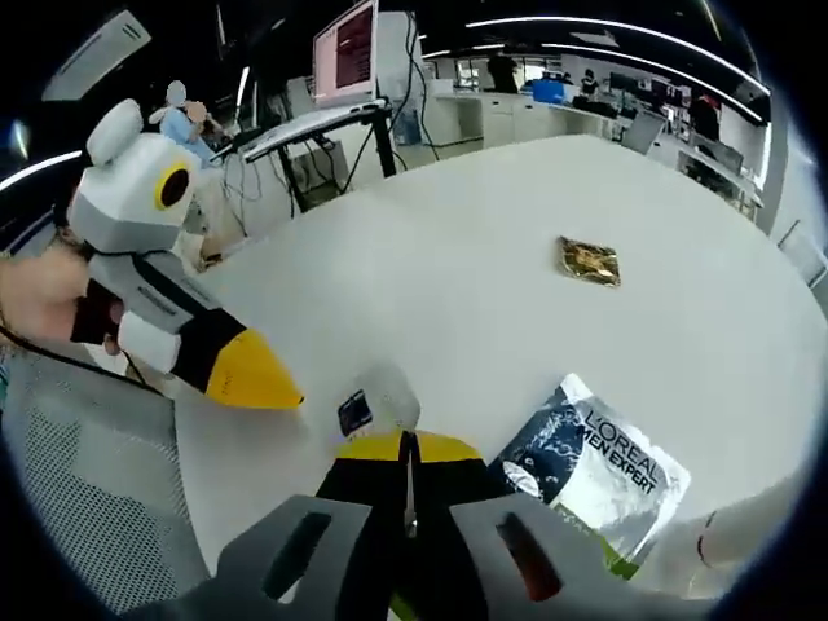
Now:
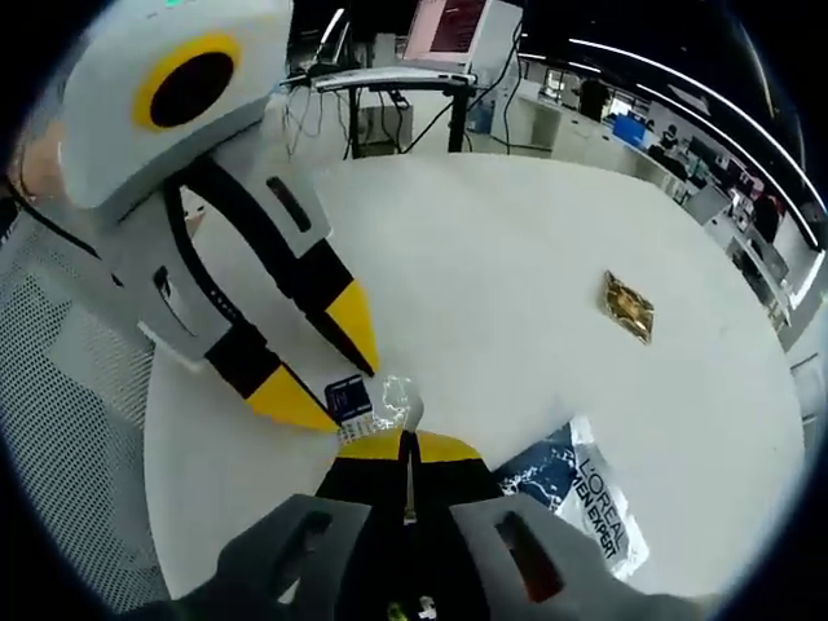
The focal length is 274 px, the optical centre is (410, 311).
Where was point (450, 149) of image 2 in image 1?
[385, 173]
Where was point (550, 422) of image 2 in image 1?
[543, 389]
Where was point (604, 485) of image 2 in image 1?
[617, 429]
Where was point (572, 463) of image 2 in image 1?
[577, 421]
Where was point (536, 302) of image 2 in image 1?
[498, 290]
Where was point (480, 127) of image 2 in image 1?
[410, 139]
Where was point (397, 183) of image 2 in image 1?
[344, 224]
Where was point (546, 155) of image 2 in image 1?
[479, 146]
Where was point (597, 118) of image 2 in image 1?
[514, 91]
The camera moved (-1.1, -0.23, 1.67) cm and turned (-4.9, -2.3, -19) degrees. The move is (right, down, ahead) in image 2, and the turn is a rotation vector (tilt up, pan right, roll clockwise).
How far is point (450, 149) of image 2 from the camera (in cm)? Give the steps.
Match in image 1: (385, 173)
Lens distortion: too large to triangulate
Depth by eye ≈ 60.6 cm
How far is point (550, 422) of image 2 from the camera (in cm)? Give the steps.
Match in image 1: (543, 389)
Lens distortion: too large to triangulate
Depth by eye ≈ 12.8 cm
